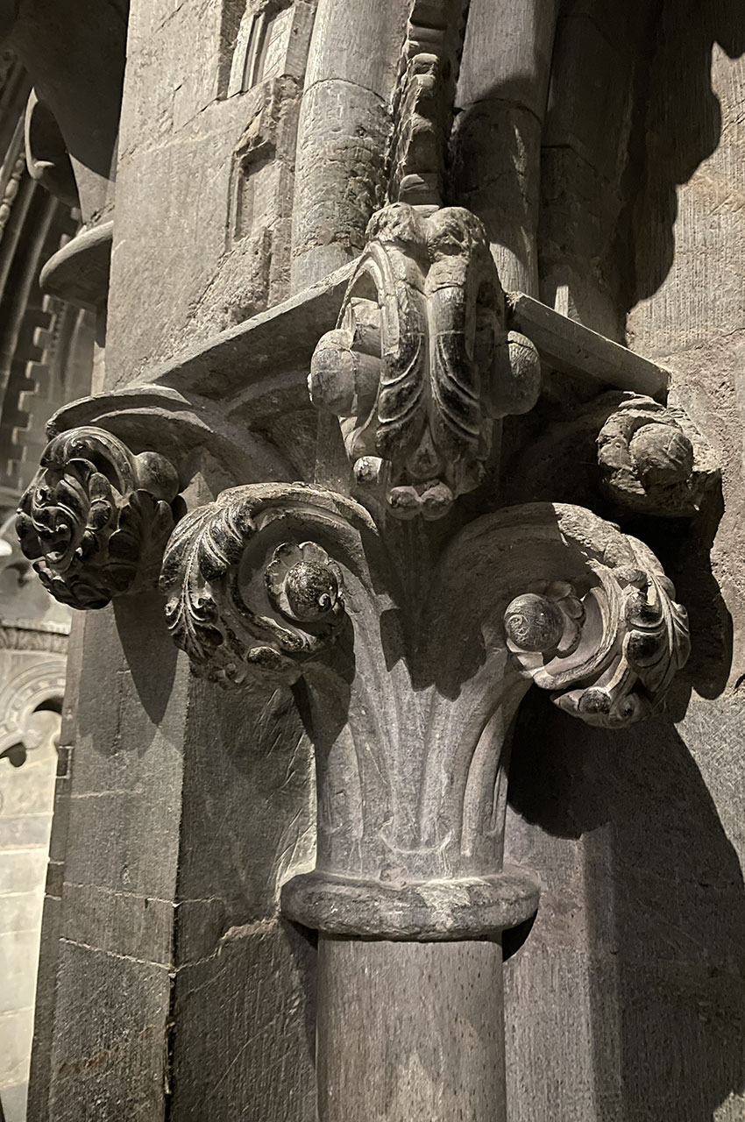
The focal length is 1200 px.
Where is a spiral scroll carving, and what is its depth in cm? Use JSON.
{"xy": [248, 592], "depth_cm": 95.6}
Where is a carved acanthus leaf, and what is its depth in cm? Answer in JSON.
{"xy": [422, 360], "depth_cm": 85.3}
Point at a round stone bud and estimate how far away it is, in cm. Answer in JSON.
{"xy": [661, 455], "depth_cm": 100.7}
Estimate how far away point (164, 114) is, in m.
1.327
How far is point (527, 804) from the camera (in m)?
1.112
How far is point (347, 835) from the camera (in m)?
1.034
